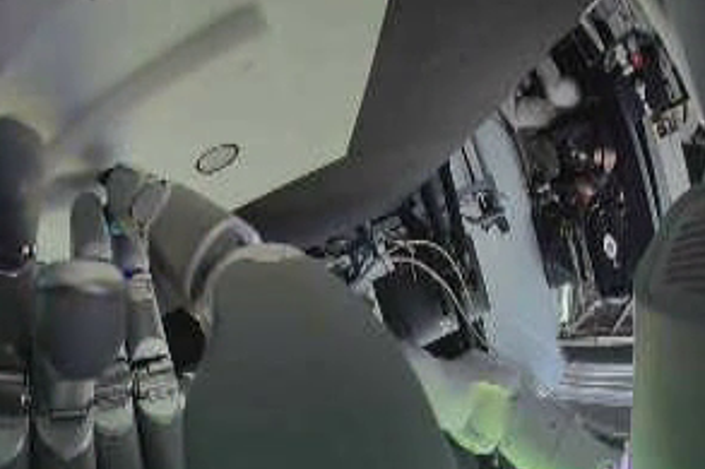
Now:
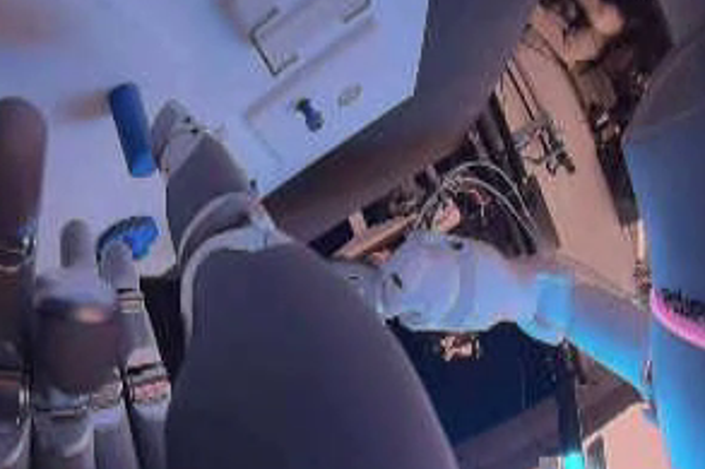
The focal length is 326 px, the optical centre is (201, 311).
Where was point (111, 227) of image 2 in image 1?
out of view
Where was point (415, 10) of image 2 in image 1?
[358, 13]
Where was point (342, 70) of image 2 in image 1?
[194, 117]
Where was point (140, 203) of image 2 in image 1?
out of view
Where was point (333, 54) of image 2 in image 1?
[156, 85]
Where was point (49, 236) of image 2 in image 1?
out of view
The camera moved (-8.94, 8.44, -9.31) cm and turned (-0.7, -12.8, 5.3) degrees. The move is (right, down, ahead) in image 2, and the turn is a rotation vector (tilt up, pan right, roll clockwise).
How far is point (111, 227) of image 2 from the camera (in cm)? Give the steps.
Match in image 1: out of view, so can't triangulate
Estimated depth ≈ 28.0 cm
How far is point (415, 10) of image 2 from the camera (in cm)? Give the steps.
Match in image 1: (358, 13)
Lens distortion: too large to triangulate
Estimated depth ≈ 16.7 cm
